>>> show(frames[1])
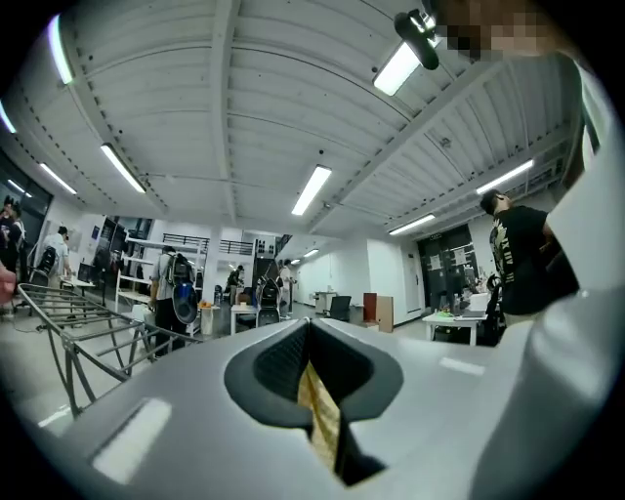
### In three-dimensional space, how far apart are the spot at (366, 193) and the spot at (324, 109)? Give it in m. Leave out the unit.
1.79

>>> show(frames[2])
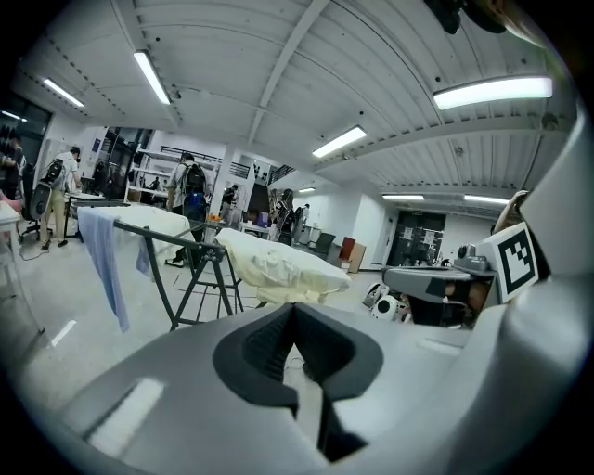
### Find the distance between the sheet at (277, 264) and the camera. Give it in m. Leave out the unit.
0.49

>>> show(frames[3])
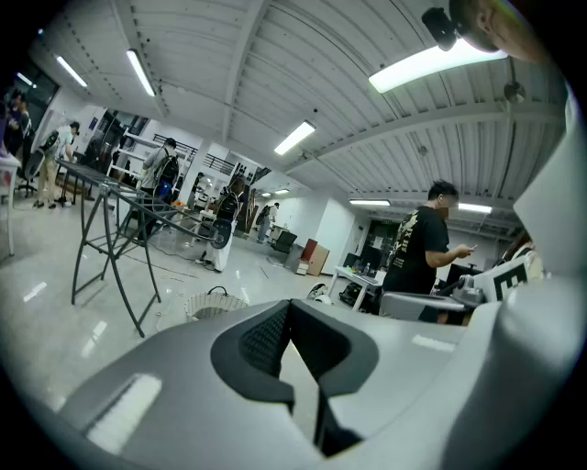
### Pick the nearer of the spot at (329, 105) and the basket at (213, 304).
basket at (213, 304)

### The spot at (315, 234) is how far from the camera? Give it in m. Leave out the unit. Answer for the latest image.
4.02

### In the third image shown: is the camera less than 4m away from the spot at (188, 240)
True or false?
true

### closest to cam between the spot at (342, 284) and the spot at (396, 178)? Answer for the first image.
spot at (396, 178)

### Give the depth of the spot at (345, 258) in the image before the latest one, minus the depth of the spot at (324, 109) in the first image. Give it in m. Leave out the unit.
2.64

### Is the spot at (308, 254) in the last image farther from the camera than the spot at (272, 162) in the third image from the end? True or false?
true

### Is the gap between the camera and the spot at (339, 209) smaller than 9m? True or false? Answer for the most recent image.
true

